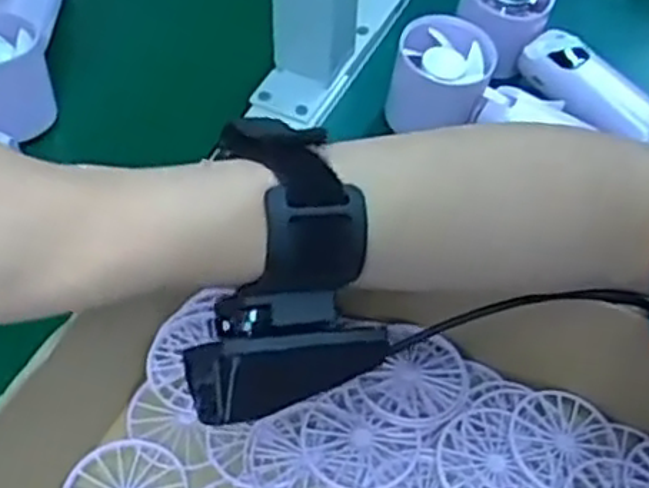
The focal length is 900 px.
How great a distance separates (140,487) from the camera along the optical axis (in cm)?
38.1

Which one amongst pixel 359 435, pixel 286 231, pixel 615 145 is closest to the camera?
pixel 286 231

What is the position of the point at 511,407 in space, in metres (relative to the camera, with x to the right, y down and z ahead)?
(0.083, 0.072, 0.395)

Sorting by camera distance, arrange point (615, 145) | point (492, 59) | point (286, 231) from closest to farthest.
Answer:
1. point (286, 231)
2. point (615, 145)
3. point (492, 59)

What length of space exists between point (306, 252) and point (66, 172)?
0.077 m

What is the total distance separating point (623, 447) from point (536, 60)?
0.233 meters

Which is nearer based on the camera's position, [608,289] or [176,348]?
[608,289]

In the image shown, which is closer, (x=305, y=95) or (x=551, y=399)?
(x=551, y=399)

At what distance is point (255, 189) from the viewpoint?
0.285 m

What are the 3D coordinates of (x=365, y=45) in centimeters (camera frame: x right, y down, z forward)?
(2.6, -12.6, 57.1)

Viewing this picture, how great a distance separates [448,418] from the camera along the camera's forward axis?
0.389m

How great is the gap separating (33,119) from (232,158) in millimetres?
248

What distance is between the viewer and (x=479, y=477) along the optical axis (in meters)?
0.374

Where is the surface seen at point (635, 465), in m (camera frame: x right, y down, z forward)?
(0.134, 0.095, 0.379)

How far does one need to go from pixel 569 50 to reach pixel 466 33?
0.067 m

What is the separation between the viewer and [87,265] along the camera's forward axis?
250mm

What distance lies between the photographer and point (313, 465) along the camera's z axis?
378 mm

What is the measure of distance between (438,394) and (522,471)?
0.162 ft

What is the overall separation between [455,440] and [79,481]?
0.159 metres

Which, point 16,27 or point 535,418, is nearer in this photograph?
point 535,418

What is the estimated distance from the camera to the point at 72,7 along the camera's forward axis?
64.0 centimetres

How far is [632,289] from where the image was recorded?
34.5cm

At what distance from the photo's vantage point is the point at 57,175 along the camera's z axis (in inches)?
10.31
